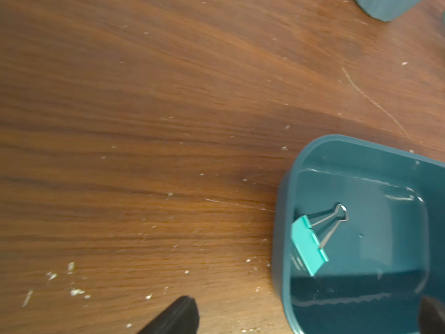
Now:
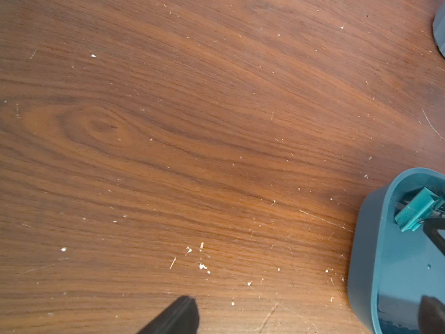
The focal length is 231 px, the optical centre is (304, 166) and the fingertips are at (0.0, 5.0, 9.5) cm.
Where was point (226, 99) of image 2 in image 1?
[79, 72]
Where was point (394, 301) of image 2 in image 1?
[320, 280]
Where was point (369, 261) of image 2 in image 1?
[281, 246]
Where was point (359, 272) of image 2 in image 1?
[277, 257]
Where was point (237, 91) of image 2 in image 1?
[94, 60]
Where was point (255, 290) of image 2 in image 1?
[157, 303]
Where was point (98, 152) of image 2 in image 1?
out of view
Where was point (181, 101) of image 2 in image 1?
[1, 80]
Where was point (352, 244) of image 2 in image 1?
[273, 225]
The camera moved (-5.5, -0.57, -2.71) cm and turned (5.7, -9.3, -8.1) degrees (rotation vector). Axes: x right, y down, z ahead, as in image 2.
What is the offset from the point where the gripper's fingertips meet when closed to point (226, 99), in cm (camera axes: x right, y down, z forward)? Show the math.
In image 1: (79, 72)
Lens distortion: small
Corrected for the turn = (79, 72) rotated by (-5.7, 9.3, 8.1) degrees = (160, 84)
Disparity in x = 160 - 226 = -66 px
Pixels from centre = 160 - 304 = -144 px
Depth = (focal length × move right - pixels from centre × move ahead) / disparity = (231 × (-5.5) - (-144) × (-2.71)) / (-66) = (-1270.5 - 390.24) / (-66) = -1660.74 / (-66) = 25.2 cm
Right of the camera ≈ -8.5 cm
Down from the camera ≈ -6.9 cm
From the fingertips = (right, down, depth) - fingertips = (-8.5, -6.9, 25.2) - (0.0, 5.0, 9.5) = (-8.5, -11.9, 15.7) cm
Would the fingertips close on that exact spot? no
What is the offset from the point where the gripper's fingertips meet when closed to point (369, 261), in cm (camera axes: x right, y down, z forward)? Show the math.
In image 1: (281, 246)
Lens distortion: small
Corrected for the turn = (281, 246) rotated by (-5.7, 9.3, 8.1) degrees = (305, 270)
Disparity in x = 305 - 369 = -64 px
Pixels from centre = 305 - 304 = 1 px
Depth = (focal length × move right - pixels from centre × move ahead) / disparity = (231 × (-5.5) - 1 × (-2.71)) / (-64) = (-1270.5 - (-2.71)) / (-64) = -1267.79 / (-64) = 19.8 cm
Right of the camera ≈ 5.6 cm
Down from the camera ≈ 7.6 cm
From the fingertips = (right, down, depth) - fingertips = (5.6, 7.6, 19.8) - (0.0, 5.0, 9.5) = (5.6, 2.6, 10.3) cm
Would the fingertips close on that exact spot? no
